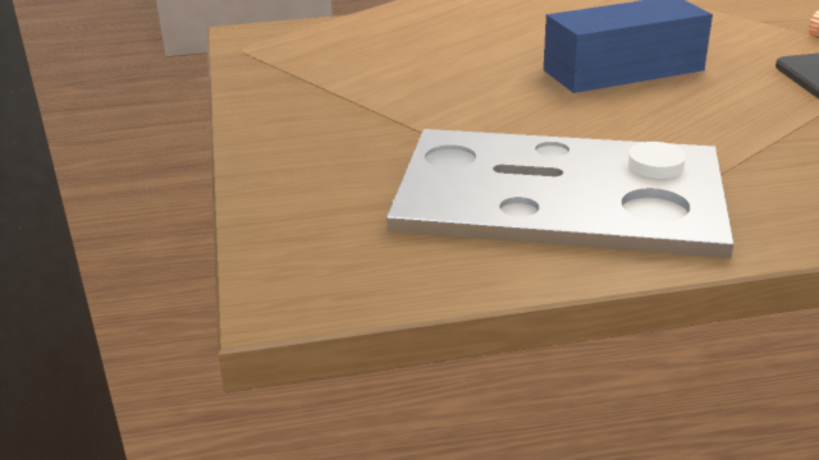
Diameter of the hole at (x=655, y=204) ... 0.041 meters
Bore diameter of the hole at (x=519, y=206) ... 0.024 meters
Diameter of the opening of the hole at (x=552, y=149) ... 0.023 meters
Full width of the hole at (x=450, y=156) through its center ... 0.035 meters
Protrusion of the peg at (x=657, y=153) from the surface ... 0.009 meters
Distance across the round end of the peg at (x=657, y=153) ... 0.036 meters
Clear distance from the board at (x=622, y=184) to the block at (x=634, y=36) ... 0.102 meters
